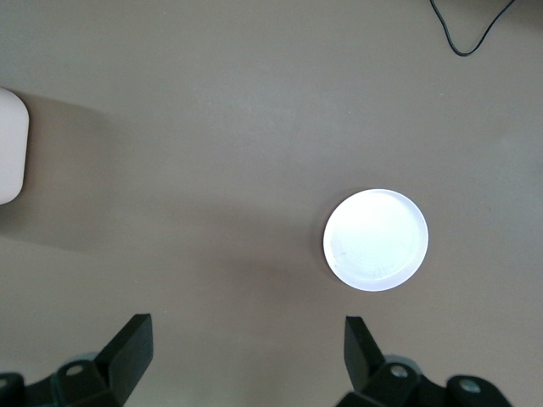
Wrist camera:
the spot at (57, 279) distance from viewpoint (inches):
23.9
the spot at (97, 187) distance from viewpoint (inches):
23.0
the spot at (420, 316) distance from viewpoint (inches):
24.3
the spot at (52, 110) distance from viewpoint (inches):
22.3
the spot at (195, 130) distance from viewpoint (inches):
22.4
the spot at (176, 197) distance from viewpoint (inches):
23.1
